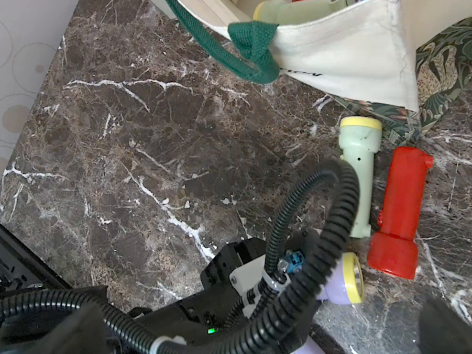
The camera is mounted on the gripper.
(1) What's the horizontal offset of the red flashlight at (394, 251) from the tool tip in this view in mm? Number only. Use signs: + is left.
Solution: -126
(2) How far does the camera sit from the red flashlight at (394, 251) in mm? Number only.
Solution: 307
